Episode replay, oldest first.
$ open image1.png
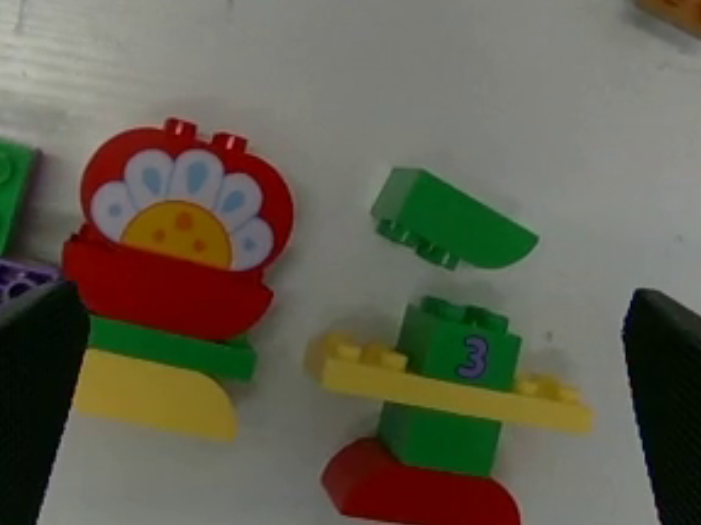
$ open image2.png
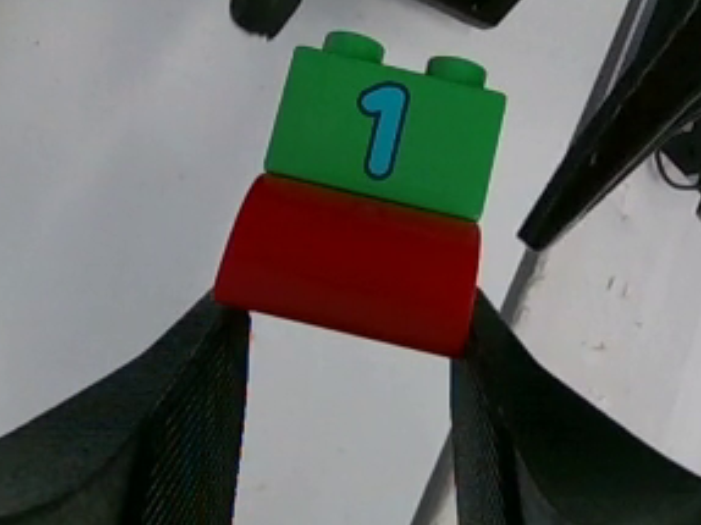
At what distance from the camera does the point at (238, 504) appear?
approx. 37.8cm

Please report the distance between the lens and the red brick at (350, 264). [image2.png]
approx. 12.2cm

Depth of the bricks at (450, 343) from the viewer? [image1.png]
approx. 31.1cm

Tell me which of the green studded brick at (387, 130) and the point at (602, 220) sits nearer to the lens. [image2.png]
the green studded brick at (387, 130)

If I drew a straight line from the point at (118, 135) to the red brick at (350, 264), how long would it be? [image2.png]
approx. 25.0cm

